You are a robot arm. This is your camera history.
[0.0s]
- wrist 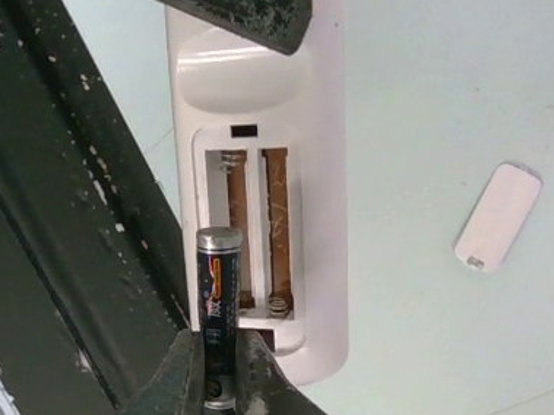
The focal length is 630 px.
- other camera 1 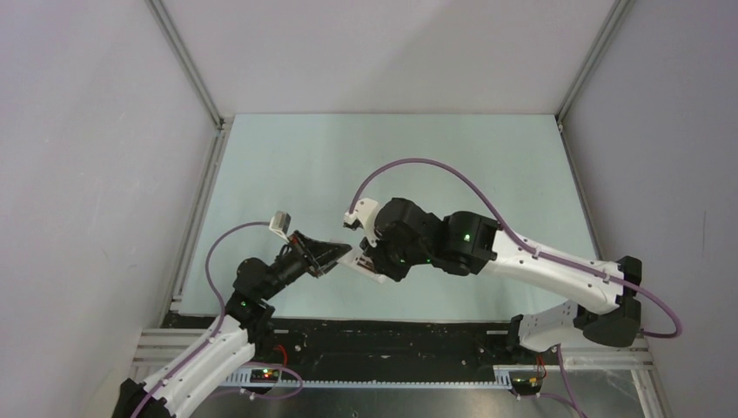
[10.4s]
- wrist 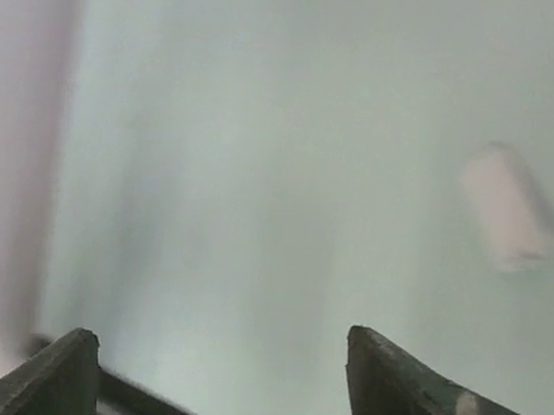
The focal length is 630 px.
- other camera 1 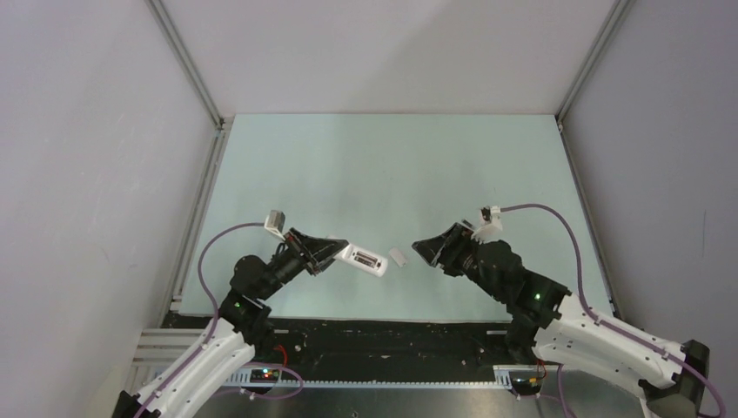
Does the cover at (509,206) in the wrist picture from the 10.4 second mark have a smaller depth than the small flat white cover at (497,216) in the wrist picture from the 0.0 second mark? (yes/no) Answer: Yes
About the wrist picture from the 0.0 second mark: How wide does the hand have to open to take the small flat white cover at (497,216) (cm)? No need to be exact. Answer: ~3 cm
